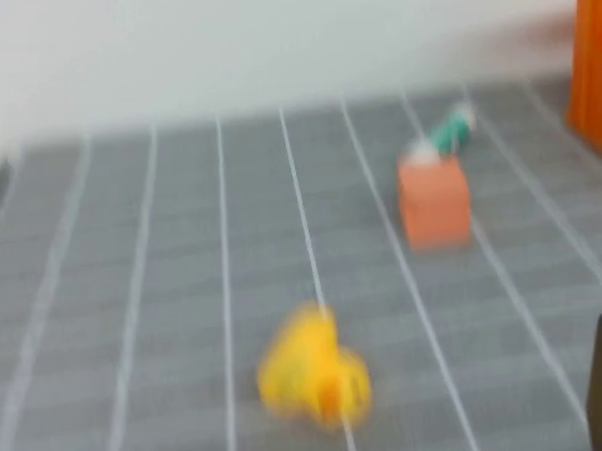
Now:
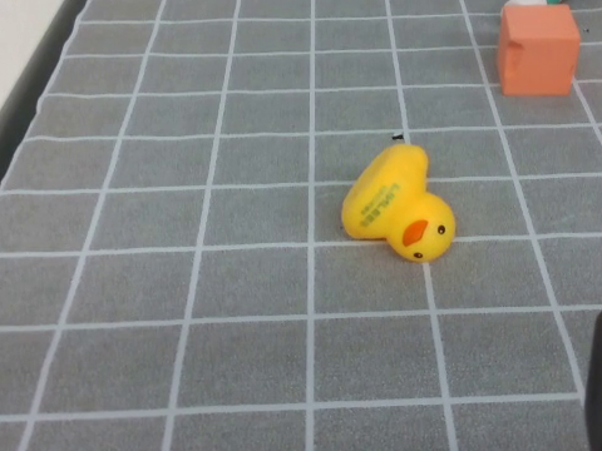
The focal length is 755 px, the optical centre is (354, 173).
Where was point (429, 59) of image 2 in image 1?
[336, 221]
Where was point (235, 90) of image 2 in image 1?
[148, 278]
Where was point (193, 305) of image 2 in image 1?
out of view
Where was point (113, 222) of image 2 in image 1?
[26, 435]
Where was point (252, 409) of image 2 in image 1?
out of view
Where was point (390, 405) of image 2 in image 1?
out of view
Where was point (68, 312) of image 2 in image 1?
out of view
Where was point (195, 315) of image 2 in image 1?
out of view
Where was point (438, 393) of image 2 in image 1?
out of view
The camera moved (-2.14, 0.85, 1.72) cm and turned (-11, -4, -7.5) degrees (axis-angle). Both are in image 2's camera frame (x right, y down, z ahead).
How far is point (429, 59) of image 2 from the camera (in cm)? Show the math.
Match in image 1: (336, 221)
Lens distortion: small
Corrected for the turn = (336, 221) rotated by (11, 4, 7.5) degrees = (392, 76)
Disparity in x = 392 − 429 = -37 px
Pixels from centre = 392 − 354 = 38 px
Depth = (focal length × move right − pixels from centre × move ahead) / disparity = (755 × (-2.14) − 38 × 1.72) / (-37) = (-1615.7 − 65.36) / (-37) = -1681.06 / (-37) = 45.4 cm
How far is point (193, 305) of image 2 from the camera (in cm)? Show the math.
Match in image 1: out of view, so can't triangulate
Depth ≈ 31.9 cm
